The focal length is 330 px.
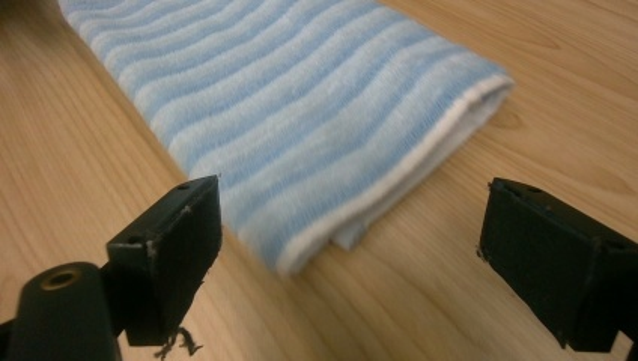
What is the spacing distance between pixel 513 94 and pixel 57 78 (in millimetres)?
271

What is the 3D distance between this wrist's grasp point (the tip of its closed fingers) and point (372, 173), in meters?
0.026

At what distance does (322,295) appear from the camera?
0.416 feet

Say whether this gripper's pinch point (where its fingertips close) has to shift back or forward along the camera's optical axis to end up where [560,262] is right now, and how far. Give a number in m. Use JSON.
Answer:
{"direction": "back", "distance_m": 0.044}

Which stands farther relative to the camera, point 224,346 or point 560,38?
point 560,38

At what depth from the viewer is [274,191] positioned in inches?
5.20

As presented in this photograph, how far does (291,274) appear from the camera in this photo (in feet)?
0.431

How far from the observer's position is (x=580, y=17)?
0.195 meters

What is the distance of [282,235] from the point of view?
0.402 feet

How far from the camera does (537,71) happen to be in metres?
0.176

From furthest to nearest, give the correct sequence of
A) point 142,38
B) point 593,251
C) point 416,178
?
point 142,38
point 416,178
point 593,251

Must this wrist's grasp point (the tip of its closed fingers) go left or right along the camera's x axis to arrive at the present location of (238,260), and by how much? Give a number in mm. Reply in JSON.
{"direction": "left", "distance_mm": 42}

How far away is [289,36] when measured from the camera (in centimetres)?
18.3

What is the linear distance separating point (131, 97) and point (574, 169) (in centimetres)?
21.7

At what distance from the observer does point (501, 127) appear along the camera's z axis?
159mm

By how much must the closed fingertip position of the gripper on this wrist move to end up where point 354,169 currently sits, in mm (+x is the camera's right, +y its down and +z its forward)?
(6, -11, 23)

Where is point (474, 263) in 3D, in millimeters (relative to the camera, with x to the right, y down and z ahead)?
(61, 33, 128)

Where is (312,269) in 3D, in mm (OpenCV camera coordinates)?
(-2, 36, 132)

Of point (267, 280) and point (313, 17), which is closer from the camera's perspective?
point (267, 280)

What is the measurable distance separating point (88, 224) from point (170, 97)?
71mm

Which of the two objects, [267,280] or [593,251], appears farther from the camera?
[267,280]

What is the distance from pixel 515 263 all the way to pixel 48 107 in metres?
0.246

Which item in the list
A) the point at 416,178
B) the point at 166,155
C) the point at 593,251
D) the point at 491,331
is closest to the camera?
the point at 593,251

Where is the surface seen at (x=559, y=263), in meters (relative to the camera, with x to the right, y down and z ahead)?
(0.051, 0.018, 0.068)

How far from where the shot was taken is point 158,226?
0.219 feet

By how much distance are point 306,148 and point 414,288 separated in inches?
2.85

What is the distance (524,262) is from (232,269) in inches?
4.07
